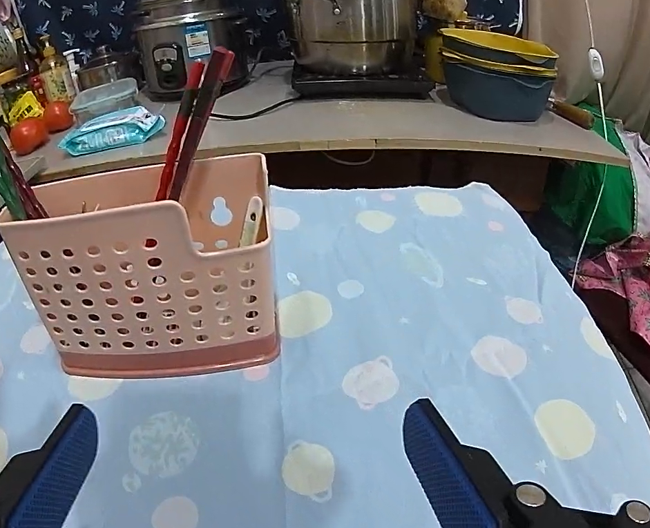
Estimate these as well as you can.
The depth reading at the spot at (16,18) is 90.9cm.
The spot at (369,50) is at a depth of 75.4cm.
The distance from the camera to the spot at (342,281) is 39.9cm.
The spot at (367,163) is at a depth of 74.0cm.
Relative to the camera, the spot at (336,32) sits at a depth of 72.8cm.
